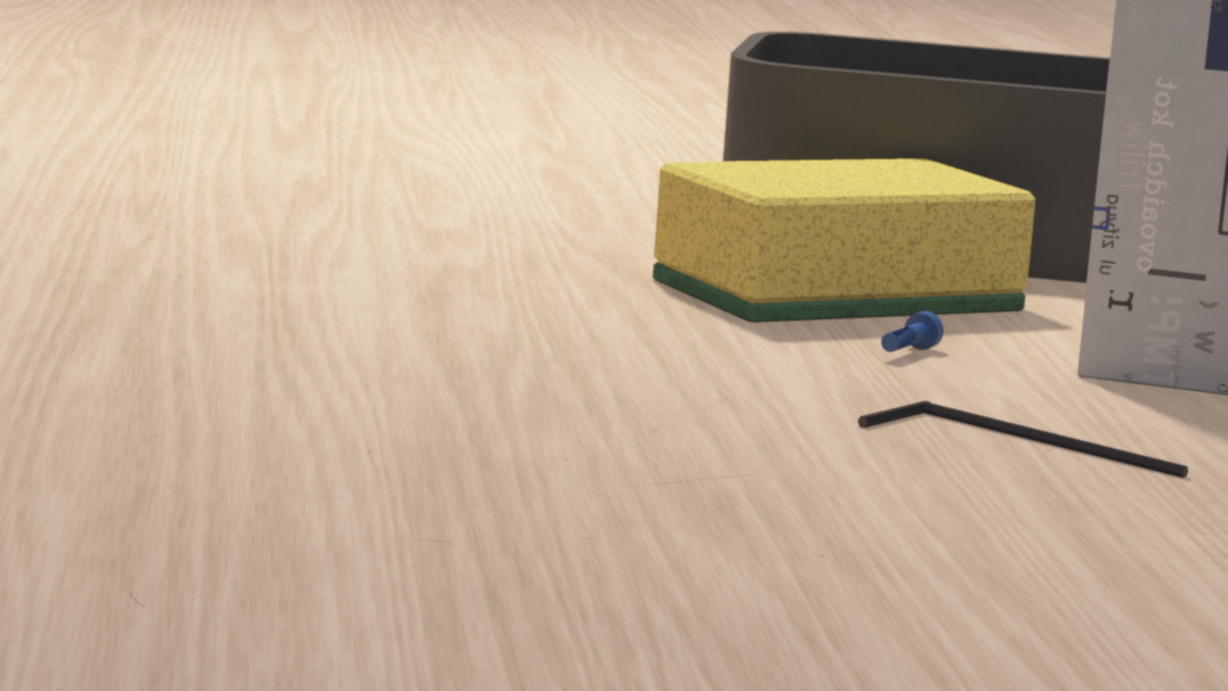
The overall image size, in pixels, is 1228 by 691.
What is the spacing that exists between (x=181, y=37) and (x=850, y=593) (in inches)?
36.74

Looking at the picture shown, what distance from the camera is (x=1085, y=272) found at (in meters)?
1.027

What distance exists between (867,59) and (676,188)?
0.193 m

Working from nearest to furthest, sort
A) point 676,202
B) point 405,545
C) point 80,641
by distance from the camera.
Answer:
1. point 80,641
2. point 405,545
3. point 676,202

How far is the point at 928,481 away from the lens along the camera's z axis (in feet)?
2.464

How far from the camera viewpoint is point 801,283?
3.050 ft

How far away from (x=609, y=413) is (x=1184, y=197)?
0.189 m

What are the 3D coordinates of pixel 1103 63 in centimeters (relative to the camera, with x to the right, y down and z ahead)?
(18.5, -10.6, 111.7)

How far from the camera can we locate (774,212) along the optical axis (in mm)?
919

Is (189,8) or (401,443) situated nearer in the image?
(401,443)

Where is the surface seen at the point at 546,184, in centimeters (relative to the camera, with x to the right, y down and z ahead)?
(-2.6, -6.3, 115.3)

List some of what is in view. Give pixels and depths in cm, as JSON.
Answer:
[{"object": "hex key", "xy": [1024, 434], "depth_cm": 80.1}]

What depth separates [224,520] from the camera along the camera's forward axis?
2.217 feet

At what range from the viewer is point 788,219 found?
36.30 inches

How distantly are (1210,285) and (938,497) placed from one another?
16.8cm

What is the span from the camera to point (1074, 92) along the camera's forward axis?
1.015 metres

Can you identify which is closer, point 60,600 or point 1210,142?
point 60,600

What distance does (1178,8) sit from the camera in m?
0.852
